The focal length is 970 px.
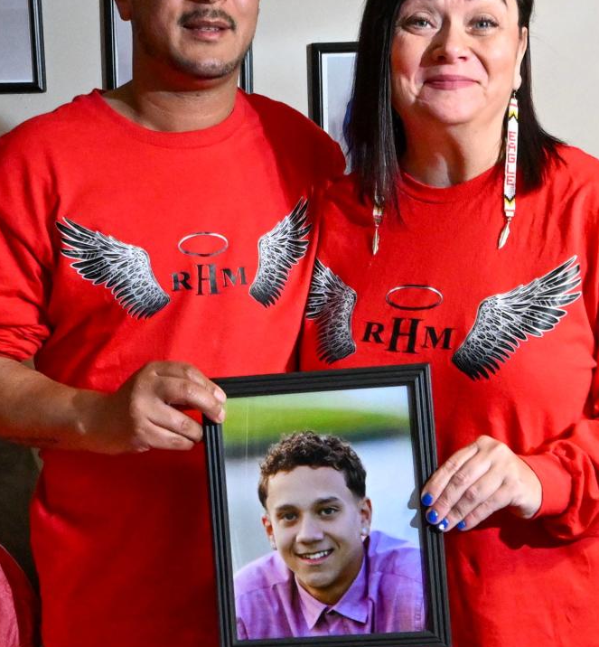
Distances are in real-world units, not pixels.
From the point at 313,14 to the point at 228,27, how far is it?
964 mm

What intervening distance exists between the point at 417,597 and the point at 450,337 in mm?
325

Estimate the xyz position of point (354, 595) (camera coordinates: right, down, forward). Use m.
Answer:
(0.07, 0.34, 1.22)

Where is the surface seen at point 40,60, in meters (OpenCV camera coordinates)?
(-0.63, -0.64, 2.34)

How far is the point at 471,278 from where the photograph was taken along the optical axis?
4.17 ft

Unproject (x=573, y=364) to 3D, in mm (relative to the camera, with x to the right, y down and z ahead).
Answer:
(351, 53, 1244)

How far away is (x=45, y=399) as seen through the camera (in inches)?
51.9

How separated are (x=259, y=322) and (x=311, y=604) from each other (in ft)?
1.27

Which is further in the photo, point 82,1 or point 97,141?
point 82,1

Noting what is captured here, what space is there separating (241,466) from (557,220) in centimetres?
52

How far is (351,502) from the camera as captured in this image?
121cm

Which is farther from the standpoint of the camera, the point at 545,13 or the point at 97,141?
the point at 545,13

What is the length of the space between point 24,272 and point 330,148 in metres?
0.53

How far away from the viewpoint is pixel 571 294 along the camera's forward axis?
1235mm

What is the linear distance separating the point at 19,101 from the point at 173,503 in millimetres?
1396

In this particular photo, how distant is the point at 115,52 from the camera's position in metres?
2.32

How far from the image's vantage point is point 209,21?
1.36 metres

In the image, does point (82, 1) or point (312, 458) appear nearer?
point (312, 458)

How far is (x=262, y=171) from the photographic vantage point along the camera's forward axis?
1.45m

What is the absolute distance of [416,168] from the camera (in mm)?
1372

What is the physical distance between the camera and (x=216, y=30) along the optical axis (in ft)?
4.51
